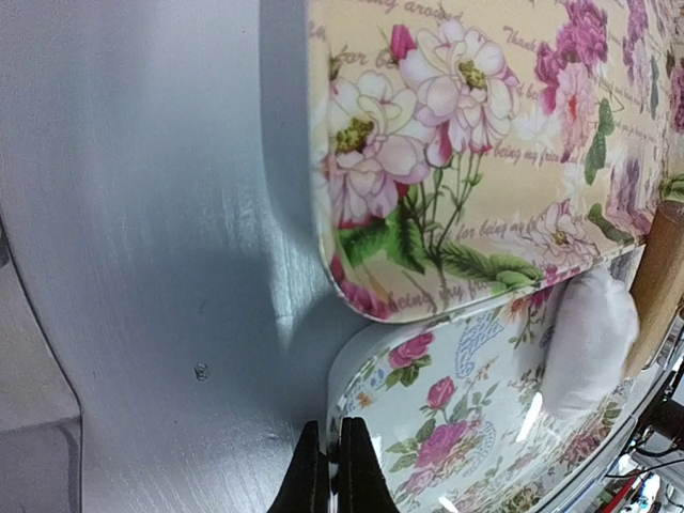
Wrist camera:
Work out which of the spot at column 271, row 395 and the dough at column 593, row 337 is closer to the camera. spot at column 271, row 395
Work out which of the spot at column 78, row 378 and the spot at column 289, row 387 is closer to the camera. spot at column 78, row 378
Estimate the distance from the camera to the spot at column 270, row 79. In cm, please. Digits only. 6.6
